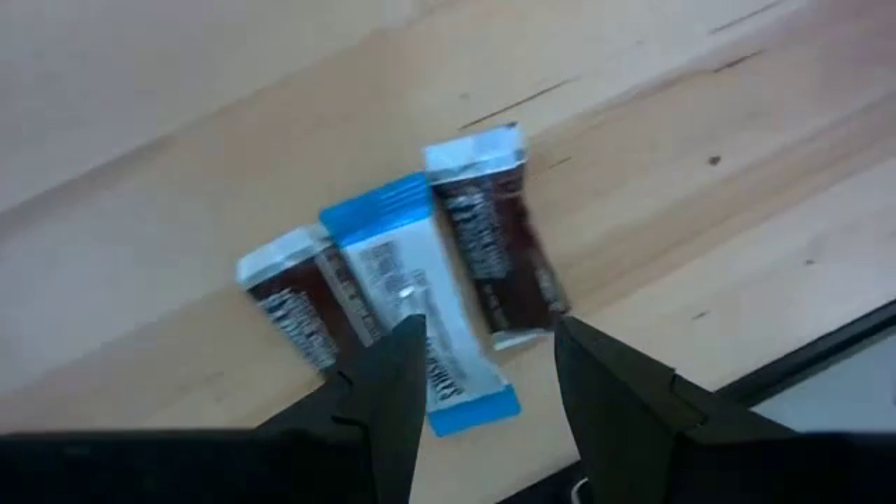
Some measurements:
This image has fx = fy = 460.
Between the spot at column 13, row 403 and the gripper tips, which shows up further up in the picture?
The gripper tips are further up in the picture.
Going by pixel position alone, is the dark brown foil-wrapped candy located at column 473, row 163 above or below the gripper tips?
The dark brown foil-wrapped candy located at column 473, row 163 appears above the gripper tips in the image.
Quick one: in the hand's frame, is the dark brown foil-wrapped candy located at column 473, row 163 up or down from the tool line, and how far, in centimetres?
Go 3.5 centimetres up.
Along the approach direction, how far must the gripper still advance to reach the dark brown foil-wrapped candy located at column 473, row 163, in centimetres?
About 4.2 centimetres, forward only.
